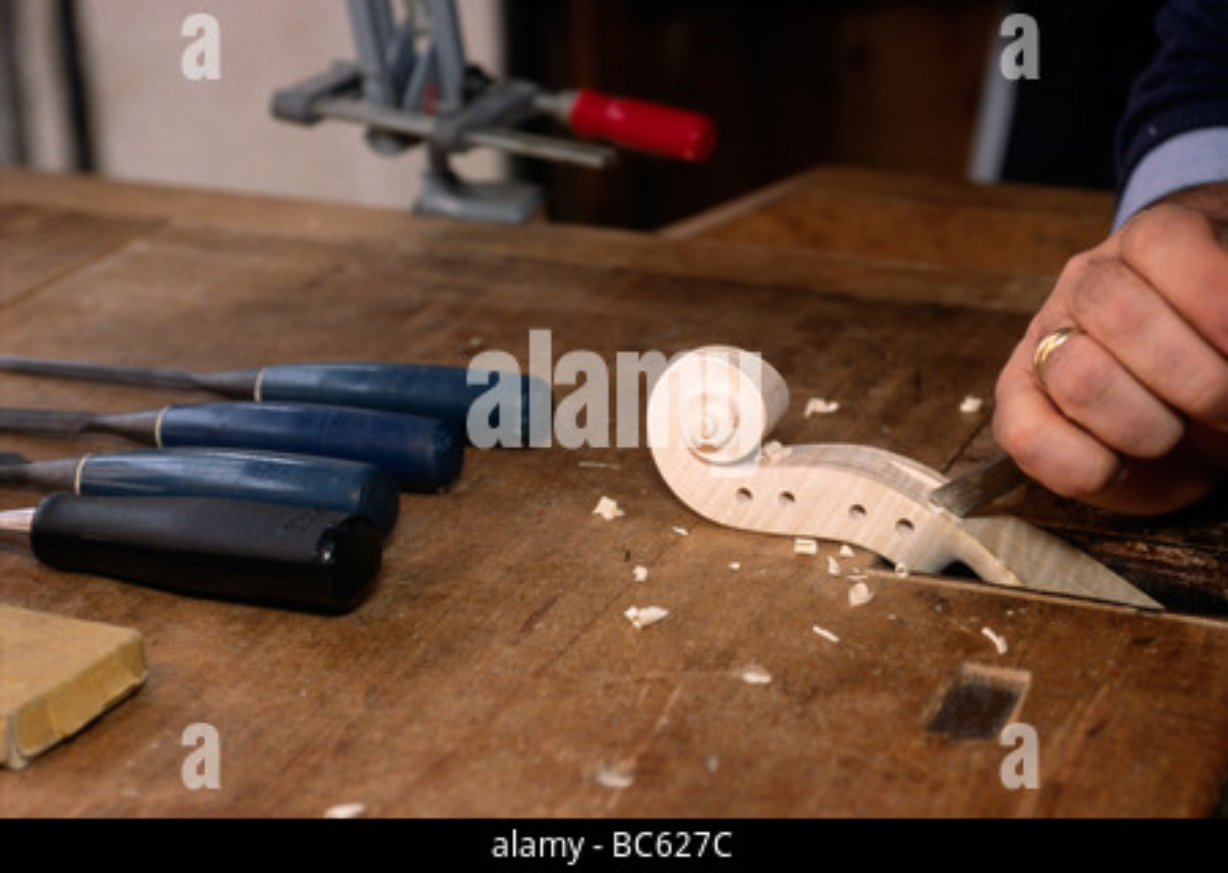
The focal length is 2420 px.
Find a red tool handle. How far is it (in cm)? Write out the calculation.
Position in the image: (642, 126)
Edge pixels: (571, 110), (713, 143)
Size in the image = √((713 − 571)² + (143 − 110)²) = 146 px
Physical size ≈ 8.0 cm
Distance = focal length × physical size ÷ size in the image = 2420 × 8.0 ÷ 146 = 132.6 cm
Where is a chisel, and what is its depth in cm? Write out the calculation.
Position in the image: (978, 486)
Edge pixels: (937, 503), (1021, 470)
Size in the image = √((1021 − 937)² + (503 − 470)²) = 90 px
Physical size ≈ 3.6 cm
Distance = focal length × physical size ÷ size in the image = 2420 × 3.6 ÷ 90 = 96.8 cm
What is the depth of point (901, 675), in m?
0.880
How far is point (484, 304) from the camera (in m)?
1.240
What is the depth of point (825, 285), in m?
1.269
